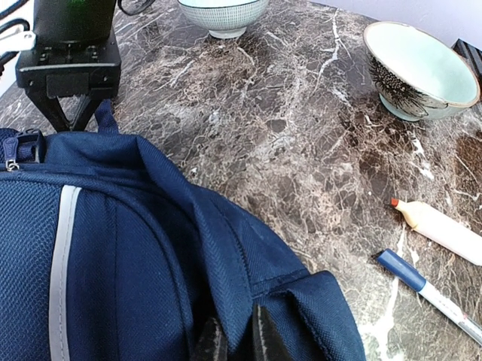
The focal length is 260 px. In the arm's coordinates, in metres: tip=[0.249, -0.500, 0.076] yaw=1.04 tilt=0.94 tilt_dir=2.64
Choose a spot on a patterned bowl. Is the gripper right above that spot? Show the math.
Patterned bowl: pixel (422, 79)
Where the gripper would land: (240, 318)
Error right in the picture ≈ 0.191 m
Error up in the picture ≈ 0.189 m
Picture right, in the arm's axes = (cos(yaw), sin(yaw)) = (cos(1.04), sin(1.04)) = (0.506, 0.862)
Picture up, in the arm's axes = (-sin(yaw), cos(yaw)) = (-0.862, 0.506)
Move = error right × picture right + error up × picture up = 0.191 × (0.506, 0.862) + 0.189 × (-0.862, 0.506) = (-0.066, 0.260) m
Target = tip + move = (0.249, -0.500) + (-0.066, 0.260) = (0.183, -0.240) m
Distance to move = √((-0.066)² + 0.260²) = 0.268 m
Lined up (within 0.02 m)? 0.268 ≥ 0.02, so no
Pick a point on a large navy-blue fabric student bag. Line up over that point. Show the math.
Large navy-blue fabric student bag: pixel (123, 255)
Where the gripper would land: (240, 318)
Error right in the picture ≈ -0.047 m
Error up in the picture ≈ 0.022 m
Picture right, in the arm's axes = (cos(yaw), sin(yaw)) = (cos(1.04), sin(1.04)) = (0.506, 0.862)
Picture up, in the arm's axes = (-sin(yaw), cos(yaw)) = (-0.862, 0.506)
Move = error right × picture right + error up × picture up = -0.047 × (0.506, 0.862) + 0.022 × (-0.862, 0.506) = (-0.043, -0.029) m
Target = tip + move = (0.249, -0.500) + (-0.043, -0.029) = (0.206, -0.529) m
Distance to move = √((-0.043)² + (-0.029)²) = 0.052 m
Already lined up (within 0.02 m)? 0.052 ≥ 0.02, so no
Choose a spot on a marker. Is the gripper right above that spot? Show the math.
Marker: pixel (387, 259)
Where the gripper would land: (240, 318)
Error right in the picture ≈ 0.095 m
Error up in the picture ≈ 0.027 m
Picture right, in the arm's axes = (cos(yaw), sin(yaw)) = (cos(1.04), sin(1.04)) = (0.506, 0.862)
Picture up, in the arm's axes = (-sin(yaw), cos(yaw)) = (-0.862, 0.506)
Move = error right × picture right + error up × picture up = 0.095 × (0.506, 0.862) + 0.027 × (-0.862, 0.506) = (0.025, 0.096) m
Target = tip + move = (0.249, -0.500) + (0.025, 0.096) = (0.274, -0.404) m
Distance to move = √(0.025² + 0.096²) = 0.099 m
Lined up (within 0.02 m)? 0.099 ≥ 0.02, so no
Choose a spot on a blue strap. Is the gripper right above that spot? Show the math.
Blue strap: pixel (106, 122)
Where the gripper would land: (240, 318)
Error right in the picture ≈ -0.130 m
Error up in the picture ≈ 0.166 m
Picture right, in the arm's axes = (cos(yaw), sin(yaw)) = (cos(1.04), sin(1.04)) = (0.506, 0.862)
Picture up, in the arm's axes = (-sin(yaw), cos(yaw)) = (-0.862, 0.506)
Move = error right × picture right + error up × picture up = -0.130 × (0.506, 0.862) + 0.166 × (-0.862, 0.506) = (-0.209, -0.028) m
Target = tip + move = (0.249, -0.500) + (-0.209, -0.028) = (0.040, -0.528) m
Distance to move = √((-0.209)² + (-0.028)²) = 0.211 m
Lined up (within 0.02 m)? 0.211 ≥ 0.02, so no
